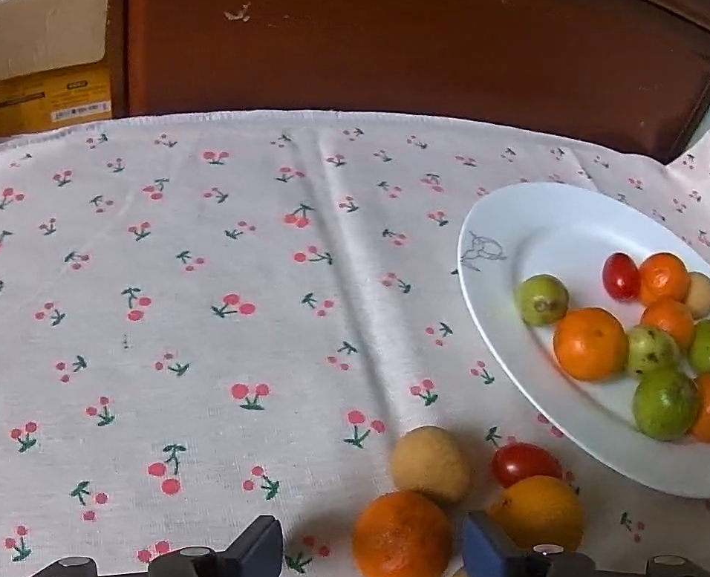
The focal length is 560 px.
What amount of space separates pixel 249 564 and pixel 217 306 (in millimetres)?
132

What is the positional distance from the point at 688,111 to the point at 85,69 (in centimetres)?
49.7

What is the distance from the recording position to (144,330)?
0.689ft

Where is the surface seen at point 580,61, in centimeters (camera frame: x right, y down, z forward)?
(15.4, -16.7, 34.7)

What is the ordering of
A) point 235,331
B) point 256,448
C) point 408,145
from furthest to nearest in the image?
point 408,145 → point 235,331 → point 256,448

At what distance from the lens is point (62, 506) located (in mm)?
153

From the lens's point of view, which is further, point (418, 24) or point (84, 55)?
point (84, 55)

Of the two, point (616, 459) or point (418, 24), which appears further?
point (418, 24)

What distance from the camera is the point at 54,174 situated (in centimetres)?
26.7

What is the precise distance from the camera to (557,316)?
22.8 centimetres

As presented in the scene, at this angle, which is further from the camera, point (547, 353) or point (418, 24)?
point (418, 24)

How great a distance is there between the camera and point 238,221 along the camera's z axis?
26.4cm

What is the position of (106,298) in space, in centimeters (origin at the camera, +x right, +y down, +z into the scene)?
(-10.4, 0.1, 21.8)

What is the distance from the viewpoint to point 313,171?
30.1 cm

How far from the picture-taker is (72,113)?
0.424 metres

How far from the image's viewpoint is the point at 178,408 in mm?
189

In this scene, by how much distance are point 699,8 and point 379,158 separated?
25.8 cm

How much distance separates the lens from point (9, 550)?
137mm

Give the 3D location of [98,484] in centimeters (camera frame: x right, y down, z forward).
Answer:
(-8.6, 6.1, 16.2)

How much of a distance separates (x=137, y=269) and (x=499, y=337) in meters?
0.158

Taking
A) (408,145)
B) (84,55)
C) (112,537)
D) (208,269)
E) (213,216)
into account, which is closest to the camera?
(112,537)

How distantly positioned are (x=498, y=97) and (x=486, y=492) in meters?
0.278

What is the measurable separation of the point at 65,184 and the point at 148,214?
0.058 meters
